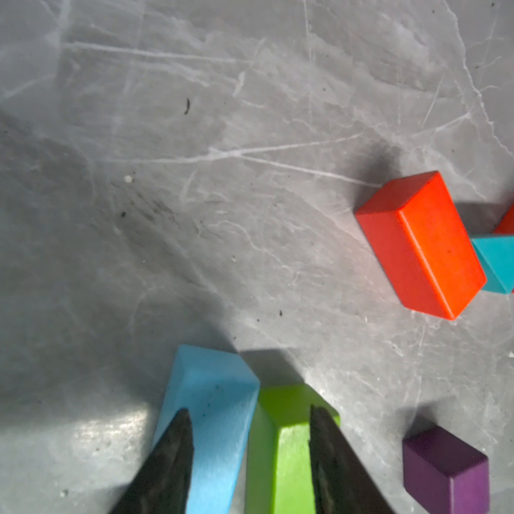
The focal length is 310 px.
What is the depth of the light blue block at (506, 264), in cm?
15.0
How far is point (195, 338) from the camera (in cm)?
13.0
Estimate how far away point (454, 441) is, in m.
0.17
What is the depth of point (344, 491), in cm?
6.3
